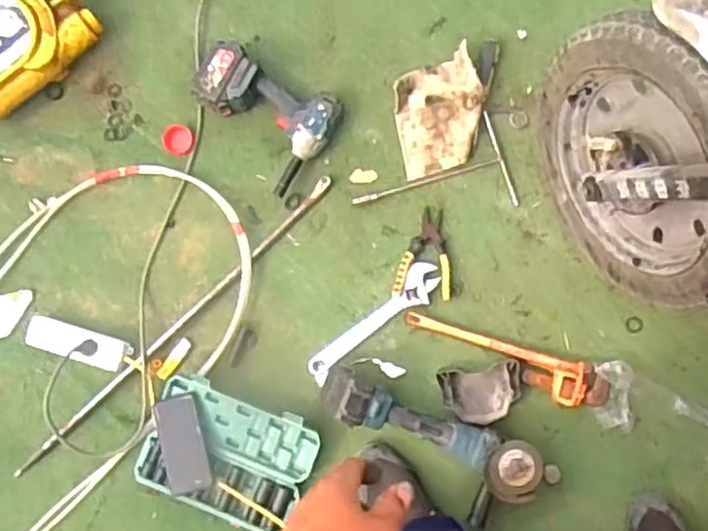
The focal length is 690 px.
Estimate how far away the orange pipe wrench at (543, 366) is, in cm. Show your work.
Edges: (407, 323), (608, 382)
Real span parallel to the image plane ≈ 37.2 cm
Span in the image = √((608 − 407)² + (382 − 323)²) = 209 px
Distance = focal length × real span ÷ span in the image = 690 × 37.2 ÷ 209 = 122.8 cm
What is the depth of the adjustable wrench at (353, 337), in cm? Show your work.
Edges: (316, 380), (438, 267)
Real span parallel to the image plane ≈ 30.1 cm
Span in the image = √((438 − 316)² + (380 − 267)²) = 166 px
Distance = focal length × real span ÷ span in the image = 690 × 30.1 ÷ 166 = 125.1 cm
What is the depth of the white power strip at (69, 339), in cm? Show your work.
Edges: (29, 321), (131, 354)
Real span parallel to the image plane ≈ 19.8 cm
Span in the image = √((131 − 29)² + (354 − 321)²) = 107 px
Distance = focal length × real span ÷ span in the image = 690 × 19.8 ÷ 107 = 127.7 cm
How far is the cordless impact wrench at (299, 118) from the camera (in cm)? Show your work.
Edges: (206, 56), (318, 155)
Real span parallel to the image plane ≈ 27.8 cm
Span in the image = √((318 − 206)² + (155 − 56)²) = 149 px
Distance = focal length × real span ÷ span in the image = 690 × 27.8 ÷ 149 = 128.7 cm
